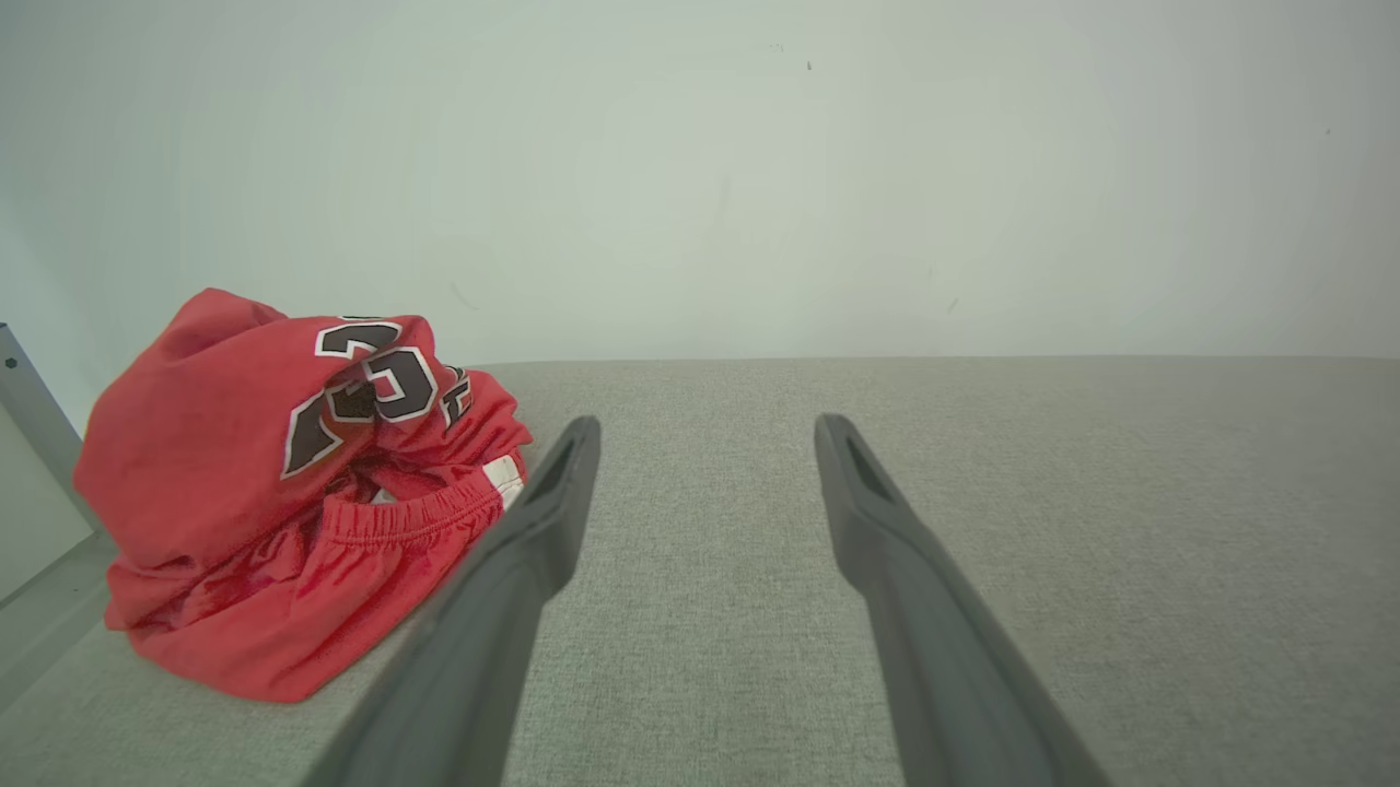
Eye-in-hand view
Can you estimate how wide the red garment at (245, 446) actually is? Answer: 20.1 centimetres
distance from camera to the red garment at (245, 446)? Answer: 21.3 centimetres
